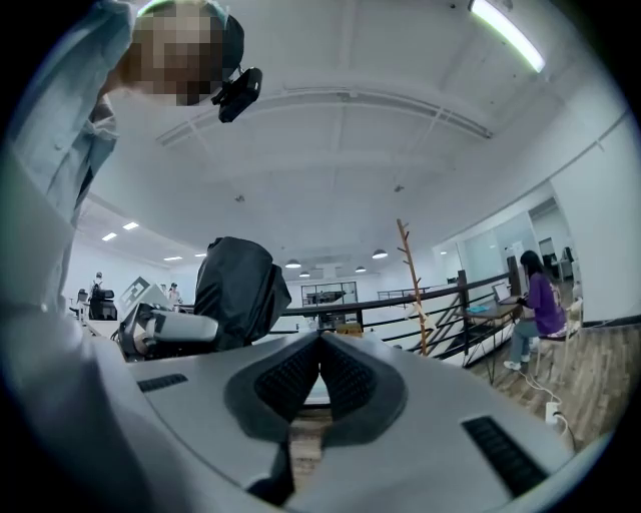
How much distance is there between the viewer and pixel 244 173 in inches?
107.63

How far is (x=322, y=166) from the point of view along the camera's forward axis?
287.1cm

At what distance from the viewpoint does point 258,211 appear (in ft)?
13.086

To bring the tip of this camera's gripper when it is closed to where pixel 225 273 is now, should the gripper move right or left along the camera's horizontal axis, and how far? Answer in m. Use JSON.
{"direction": "left", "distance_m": 0.120}

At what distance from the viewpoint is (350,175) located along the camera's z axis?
3.132 meters

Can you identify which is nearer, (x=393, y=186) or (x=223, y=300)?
(x=223, y=300)

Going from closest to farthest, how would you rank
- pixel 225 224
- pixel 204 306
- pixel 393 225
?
pixel 204 306
pixel 225 224
pixel 393 225

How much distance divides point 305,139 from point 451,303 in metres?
4.461

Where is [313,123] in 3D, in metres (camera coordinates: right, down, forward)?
(-0.134, -2.118, 1.928)

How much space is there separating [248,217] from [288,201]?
139.9 cm

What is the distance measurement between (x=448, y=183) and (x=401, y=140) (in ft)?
5.970

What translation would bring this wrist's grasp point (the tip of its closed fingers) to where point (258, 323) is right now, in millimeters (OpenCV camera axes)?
(-84, 41, 92)

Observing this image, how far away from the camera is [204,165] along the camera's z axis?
2231 millimetres

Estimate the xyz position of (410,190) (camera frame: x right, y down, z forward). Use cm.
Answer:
(238.0, -181.7, 358.0)

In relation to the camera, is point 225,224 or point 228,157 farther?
point 225,224

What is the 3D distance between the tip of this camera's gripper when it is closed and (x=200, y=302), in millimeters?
150

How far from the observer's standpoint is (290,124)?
1.906 m

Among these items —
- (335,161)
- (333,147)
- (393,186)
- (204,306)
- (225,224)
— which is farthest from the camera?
(225,224)

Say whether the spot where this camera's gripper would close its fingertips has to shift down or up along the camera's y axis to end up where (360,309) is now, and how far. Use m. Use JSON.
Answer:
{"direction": "down", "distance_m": 0.454}

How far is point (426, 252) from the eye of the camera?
461.5cm

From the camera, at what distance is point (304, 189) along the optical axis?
3527 mm

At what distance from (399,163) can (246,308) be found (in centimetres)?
376.0

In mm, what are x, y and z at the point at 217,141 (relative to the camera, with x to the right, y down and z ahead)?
(-1768, -1961, 1878)

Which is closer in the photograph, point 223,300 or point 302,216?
point 223,300

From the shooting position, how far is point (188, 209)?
294.1 centimetres

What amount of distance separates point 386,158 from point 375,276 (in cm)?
532.6

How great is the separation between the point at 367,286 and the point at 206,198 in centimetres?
693.9
